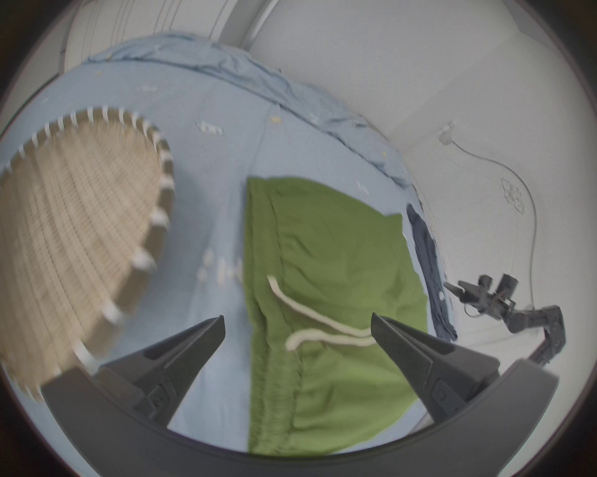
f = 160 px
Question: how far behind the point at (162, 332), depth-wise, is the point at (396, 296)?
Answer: 16.6 cm.

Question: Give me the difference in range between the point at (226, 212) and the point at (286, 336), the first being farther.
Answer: 5.5 cm.

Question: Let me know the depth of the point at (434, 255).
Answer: 62.0 cm.

